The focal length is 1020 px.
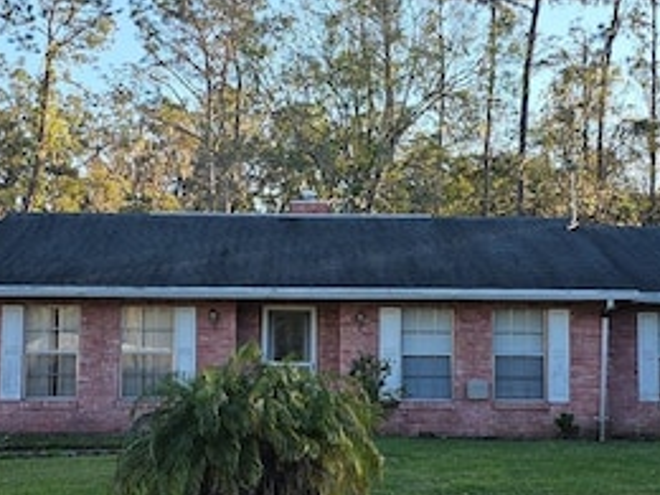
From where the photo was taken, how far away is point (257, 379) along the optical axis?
7.66 metres

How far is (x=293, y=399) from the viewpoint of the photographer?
7.49m

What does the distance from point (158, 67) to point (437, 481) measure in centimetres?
2767

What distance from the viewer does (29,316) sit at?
637 inches

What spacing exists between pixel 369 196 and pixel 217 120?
614 centimetres

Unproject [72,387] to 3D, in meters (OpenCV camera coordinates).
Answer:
(-4.06, 2.20, 16.09)

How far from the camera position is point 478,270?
16.8 metres

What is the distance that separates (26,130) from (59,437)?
24.1 m

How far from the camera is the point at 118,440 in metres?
15.1

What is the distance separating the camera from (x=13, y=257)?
1688cm

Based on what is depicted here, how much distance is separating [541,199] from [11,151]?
1907 centimetres

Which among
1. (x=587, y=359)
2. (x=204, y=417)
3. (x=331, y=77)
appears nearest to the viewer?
(x=204, y=417)

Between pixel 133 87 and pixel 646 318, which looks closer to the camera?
pixel 646 318

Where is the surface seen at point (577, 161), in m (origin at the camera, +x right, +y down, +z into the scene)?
(8.18, -2.84, 33.93)

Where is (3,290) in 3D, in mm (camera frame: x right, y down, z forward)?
(-4987, 663, 15636)

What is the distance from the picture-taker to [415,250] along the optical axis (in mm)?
17692

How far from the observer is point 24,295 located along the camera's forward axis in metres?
15.8

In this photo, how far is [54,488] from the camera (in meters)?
9.75

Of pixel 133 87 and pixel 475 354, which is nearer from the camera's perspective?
pixel 475 354

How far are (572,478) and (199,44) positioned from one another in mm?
27005

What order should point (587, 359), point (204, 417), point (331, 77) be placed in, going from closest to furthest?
point (204, 417), point (587, 359), point (331, 77)

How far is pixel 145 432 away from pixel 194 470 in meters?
0.59

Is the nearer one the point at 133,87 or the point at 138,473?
the point at 138,473
